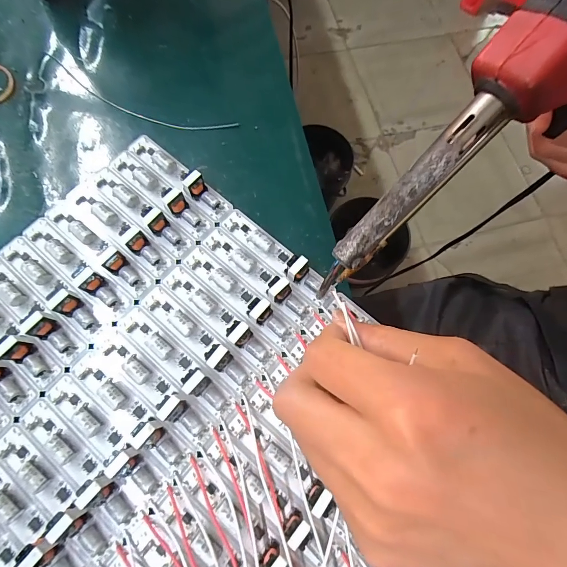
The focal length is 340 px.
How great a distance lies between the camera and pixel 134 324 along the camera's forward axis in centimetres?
17.4

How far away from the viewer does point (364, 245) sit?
148 millimetres

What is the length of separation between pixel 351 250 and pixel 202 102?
0.494 feet

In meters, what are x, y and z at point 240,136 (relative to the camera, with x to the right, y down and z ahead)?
(-0.027, -0.092, 0.212)

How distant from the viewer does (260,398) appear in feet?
0.55

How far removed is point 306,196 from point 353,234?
0.210 feet

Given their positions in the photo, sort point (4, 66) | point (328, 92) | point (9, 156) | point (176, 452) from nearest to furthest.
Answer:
point (176, 452) < point (9, 156) < point (4, 66) < point (328, 92)

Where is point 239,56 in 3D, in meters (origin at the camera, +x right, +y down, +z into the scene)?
(-0.030, -0.155, 0.232)

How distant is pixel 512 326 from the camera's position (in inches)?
11.23

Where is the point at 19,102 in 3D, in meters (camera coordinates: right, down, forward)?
(-0.170, -0.116, 0.219)

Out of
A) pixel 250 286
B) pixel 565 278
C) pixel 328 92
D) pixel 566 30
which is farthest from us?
pixel 328 92

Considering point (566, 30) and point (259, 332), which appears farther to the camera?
point (259, 332)

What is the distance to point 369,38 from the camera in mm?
1241

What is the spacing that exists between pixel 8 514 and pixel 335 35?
5.115 ft

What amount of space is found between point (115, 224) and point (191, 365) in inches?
3.59

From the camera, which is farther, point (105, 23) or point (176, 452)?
point (105, 23)

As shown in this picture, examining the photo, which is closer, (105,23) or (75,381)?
(75,381)

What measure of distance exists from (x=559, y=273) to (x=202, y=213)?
1.12 m

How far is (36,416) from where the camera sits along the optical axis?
6.30 inches

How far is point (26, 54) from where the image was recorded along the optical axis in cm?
23.3

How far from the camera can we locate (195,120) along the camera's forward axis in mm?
215

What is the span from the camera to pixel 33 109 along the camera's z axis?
216mm

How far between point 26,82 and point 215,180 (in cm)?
14.7
